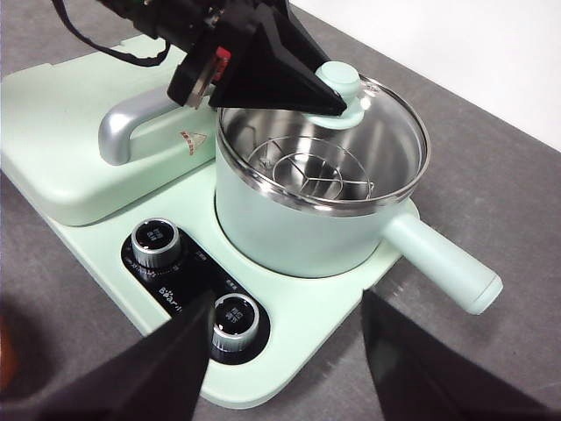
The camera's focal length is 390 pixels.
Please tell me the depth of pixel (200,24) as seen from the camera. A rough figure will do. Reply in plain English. Seen from the camera, pixel (200,24) lies at a depth of 23cm.
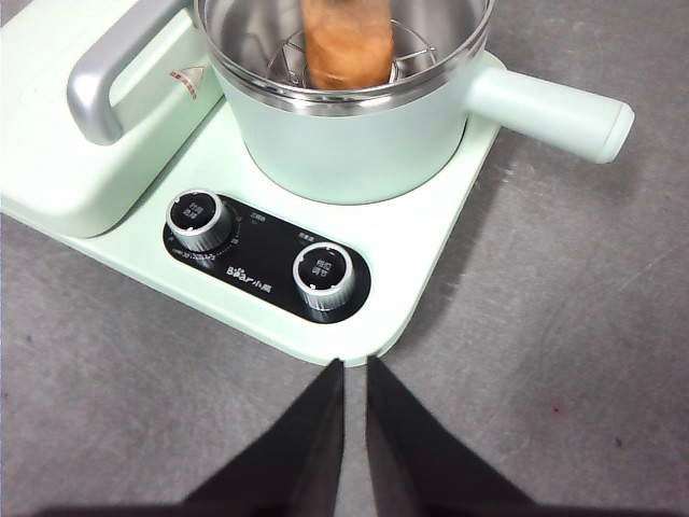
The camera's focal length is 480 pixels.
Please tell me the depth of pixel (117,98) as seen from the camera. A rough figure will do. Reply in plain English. Seen from the camera, pixel (117,98) lies at a depth of 29cm.
